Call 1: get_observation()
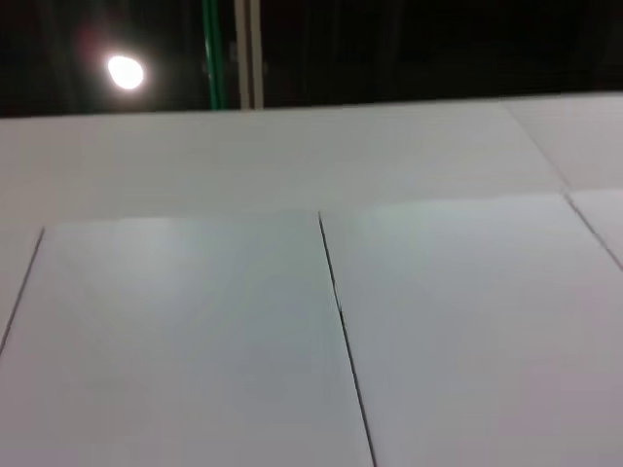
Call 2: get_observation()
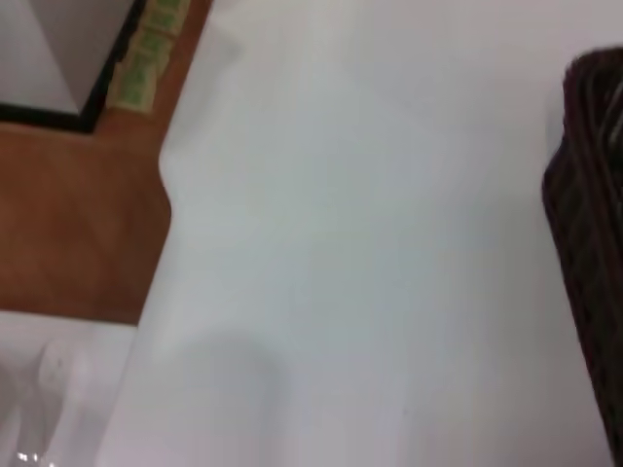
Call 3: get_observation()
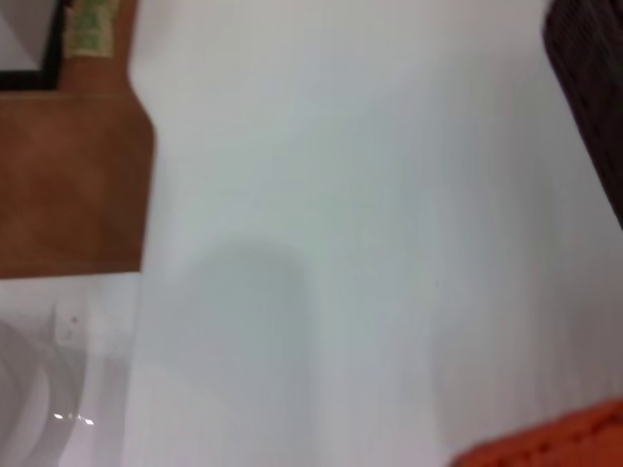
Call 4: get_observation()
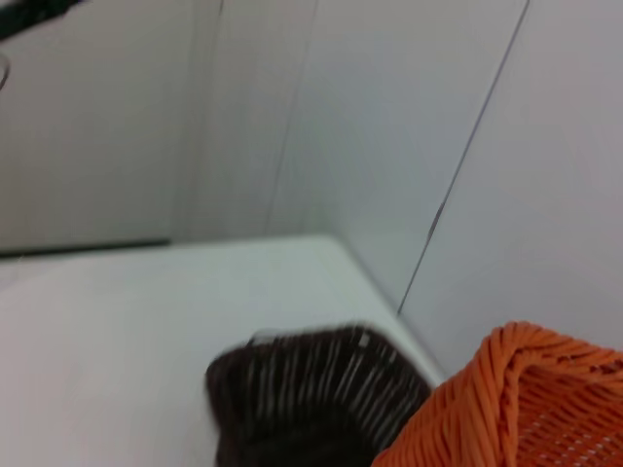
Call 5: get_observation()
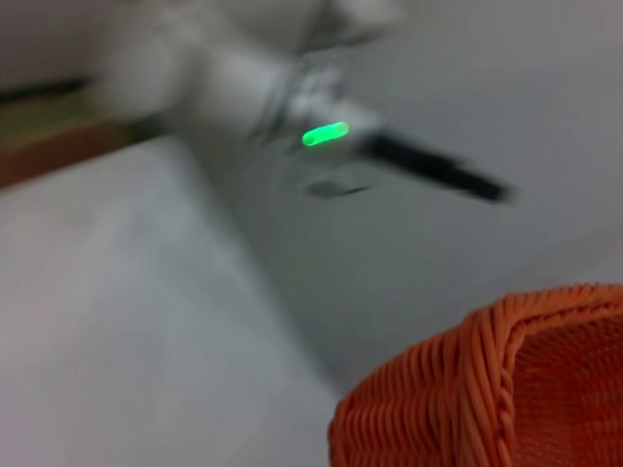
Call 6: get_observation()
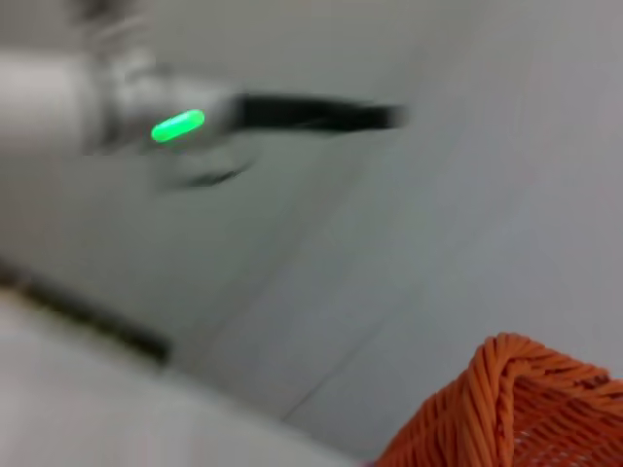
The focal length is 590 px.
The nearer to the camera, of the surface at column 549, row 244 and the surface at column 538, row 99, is the surface at column 549, row 244.
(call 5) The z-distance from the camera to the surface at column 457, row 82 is 0.780 meters.
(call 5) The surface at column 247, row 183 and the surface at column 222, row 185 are 0.041 meters apart.
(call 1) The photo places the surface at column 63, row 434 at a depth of 0.592 meters.
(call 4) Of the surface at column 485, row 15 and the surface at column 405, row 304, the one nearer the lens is the surface at column 485, row 15.
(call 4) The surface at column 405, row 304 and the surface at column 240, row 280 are 0.225 meters apart.
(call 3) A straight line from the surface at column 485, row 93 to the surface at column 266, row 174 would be 0.158 meters long.
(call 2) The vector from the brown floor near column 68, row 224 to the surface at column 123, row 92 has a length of 0.408 meters.
